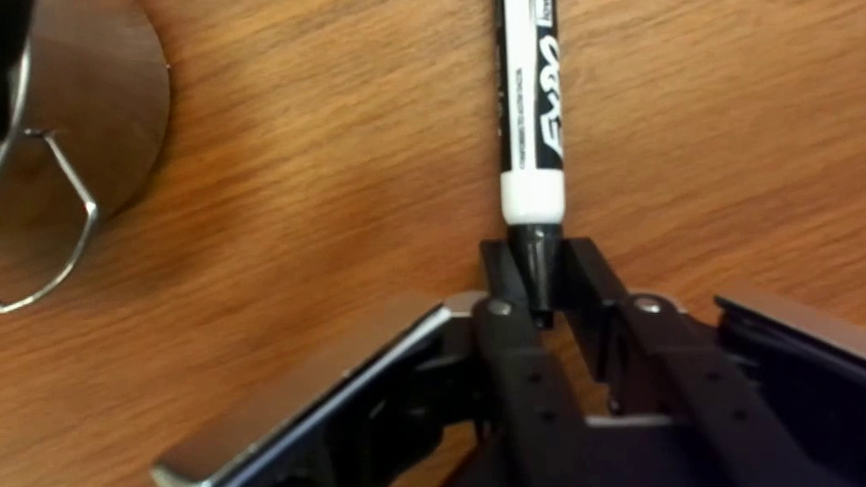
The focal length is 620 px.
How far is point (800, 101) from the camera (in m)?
0.186
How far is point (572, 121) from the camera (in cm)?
18.9
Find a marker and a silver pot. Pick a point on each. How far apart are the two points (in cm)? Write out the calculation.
Marker: pixel (529, 132), depth ≈ 16.8 cm
Silver pot: pixel (90, 97), depth ≈ 15.0 cm
Difference in the image plane ≈ 10.9 cm
Depth difference = 16.8 − 15.0 = 1.8 cm
Straight-line distance = √(difference in the image plane² + depth difference²) = √(10.9² + 1.8²) = 11.0 cm
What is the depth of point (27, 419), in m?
0.200
